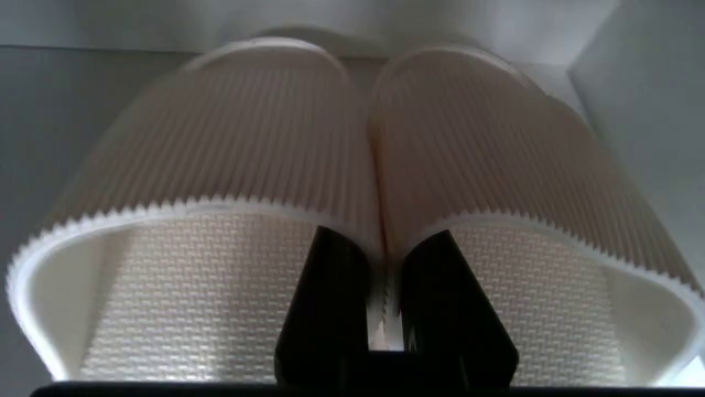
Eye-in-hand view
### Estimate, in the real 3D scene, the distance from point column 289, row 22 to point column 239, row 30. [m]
0.032 m

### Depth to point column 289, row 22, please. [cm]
22.4 cm

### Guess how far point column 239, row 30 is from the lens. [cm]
22.5 cm

